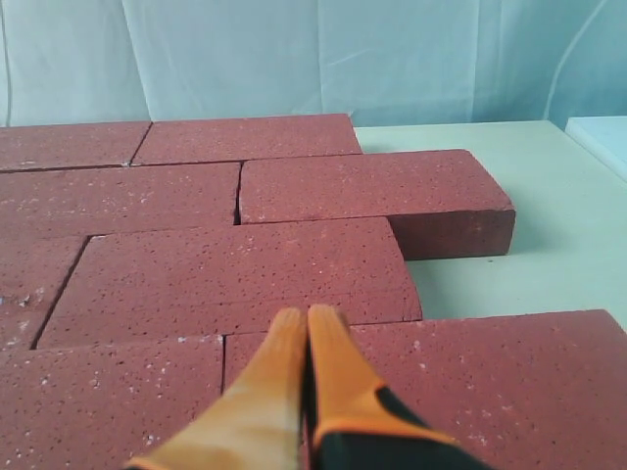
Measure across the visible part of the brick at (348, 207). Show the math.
Physical size ≈ 23.3 cm
Edge pixels: (241, 212), (510, 201)
Apparent size = √((510 − 241)² + (212 − 201)²) = 269 px
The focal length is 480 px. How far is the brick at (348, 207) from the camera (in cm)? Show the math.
Depth = focal length × physical size ÷ apparent size = 480 × 23.3 ÷ 269 = 41.6 cm
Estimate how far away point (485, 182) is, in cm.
44.9
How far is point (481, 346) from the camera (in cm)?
28.8
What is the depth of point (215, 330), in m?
0.300
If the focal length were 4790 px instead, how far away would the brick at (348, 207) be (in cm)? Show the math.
Depth = focal length × physical size ÷ apparent size = 4790 × 23.3 ÷ 269 = 414.9 cm
